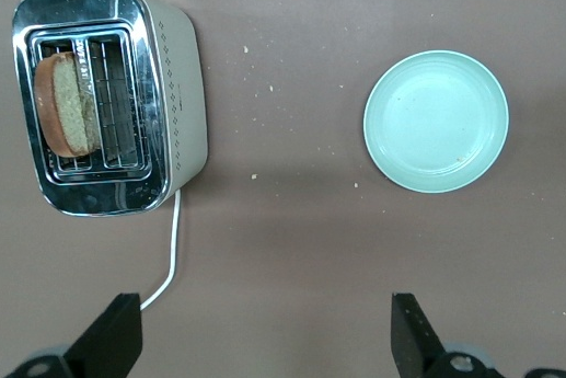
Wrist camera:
A person stands in front of the camera, facing it. Which of their hands, right or left, is nearer to the toaster?
=> Right.
If this picture were projected onto a screen, which side would the toaster be on for the audience in front: left or right?
=> Left.
